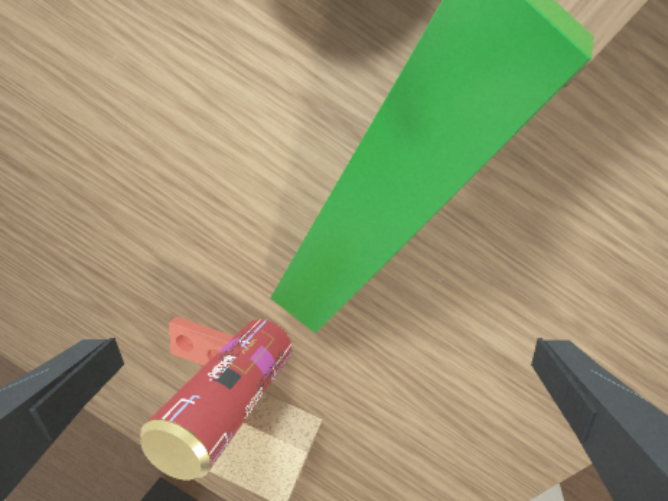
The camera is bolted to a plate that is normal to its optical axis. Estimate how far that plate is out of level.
28°.
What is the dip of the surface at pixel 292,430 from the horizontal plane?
90°.
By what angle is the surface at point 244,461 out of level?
0°.
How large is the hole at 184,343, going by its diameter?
0.8 inches.
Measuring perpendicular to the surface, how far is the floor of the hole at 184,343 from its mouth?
0.3 inches.
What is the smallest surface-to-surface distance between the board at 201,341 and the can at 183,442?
0.2 inches.
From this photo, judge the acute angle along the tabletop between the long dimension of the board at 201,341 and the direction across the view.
10°.
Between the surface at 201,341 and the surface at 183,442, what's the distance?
5.9 inches.
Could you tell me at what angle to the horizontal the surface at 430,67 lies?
22°.
